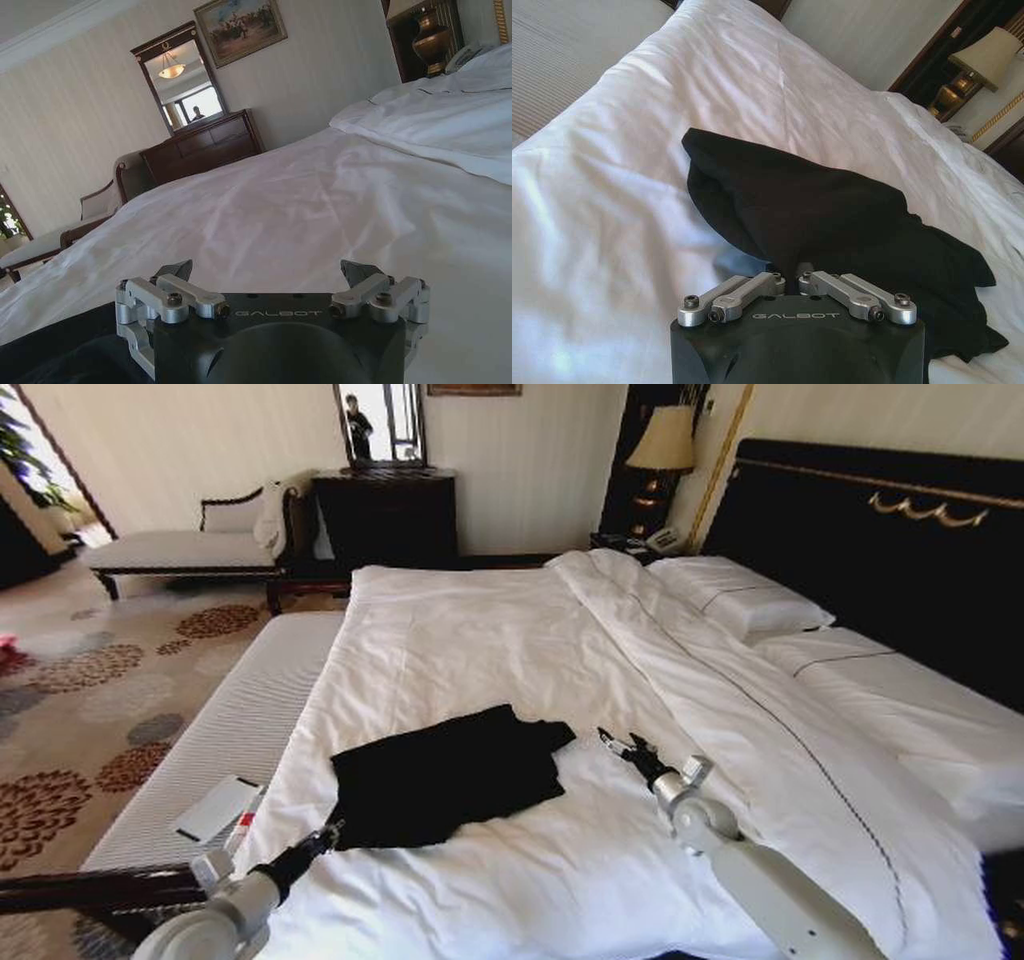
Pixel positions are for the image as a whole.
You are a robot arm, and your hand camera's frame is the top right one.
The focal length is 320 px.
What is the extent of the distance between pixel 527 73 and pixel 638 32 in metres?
0.510

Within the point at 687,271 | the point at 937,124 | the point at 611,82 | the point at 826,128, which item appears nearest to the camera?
the point at 687,271

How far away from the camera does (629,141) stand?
0.336m

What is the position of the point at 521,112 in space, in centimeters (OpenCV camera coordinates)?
(-40.6, -13.6, 51.2)

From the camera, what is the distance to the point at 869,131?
3.122 ft

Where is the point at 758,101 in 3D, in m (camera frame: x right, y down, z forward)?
(-0.021, -0.184, 0.617)

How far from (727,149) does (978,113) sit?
2.759 meters

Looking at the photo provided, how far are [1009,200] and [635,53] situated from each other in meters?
1.210

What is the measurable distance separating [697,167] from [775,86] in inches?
17.86

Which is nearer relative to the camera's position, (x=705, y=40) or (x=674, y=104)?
(x=674, y=104)

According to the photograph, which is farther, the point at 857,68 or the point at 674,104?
the point at 857,68

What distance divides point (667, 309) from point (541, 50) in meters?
0.708

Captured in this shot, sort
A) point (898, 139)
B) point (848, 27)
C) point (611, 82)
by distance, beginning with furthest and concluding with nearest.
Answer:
point (848, 27), point (898, 139), point (611, 82)

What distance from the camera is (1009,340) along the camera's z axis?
1.697 ft

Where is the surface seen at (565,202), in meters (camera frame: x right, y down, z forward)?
(-0.161, 0.006, 0.247)

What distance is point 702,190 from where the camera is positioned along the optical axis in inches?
12.92

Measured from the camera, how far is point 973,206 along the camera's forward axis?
39.51 inches

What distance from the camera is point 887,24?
130.06 inches

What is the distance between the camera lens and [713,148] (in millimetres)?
369

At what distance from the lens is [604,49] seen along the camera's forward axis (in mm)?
810

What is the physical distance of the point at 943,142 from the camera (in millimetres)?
1362

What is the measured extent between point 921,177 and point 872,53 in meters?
3.061

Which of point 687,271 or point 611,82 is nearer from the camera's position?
point 687,271
